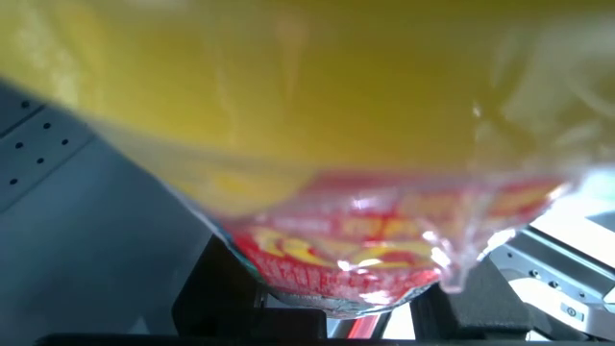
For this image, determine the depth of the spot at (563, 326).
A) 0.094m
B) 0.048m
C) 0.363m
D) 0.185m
C
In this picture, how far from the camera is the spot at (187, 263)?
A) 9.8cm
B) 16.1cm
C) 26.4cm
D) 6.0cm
C
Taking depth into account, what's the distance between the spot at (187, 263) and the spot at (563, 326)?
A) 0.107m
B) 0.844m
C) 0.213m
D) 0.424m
D
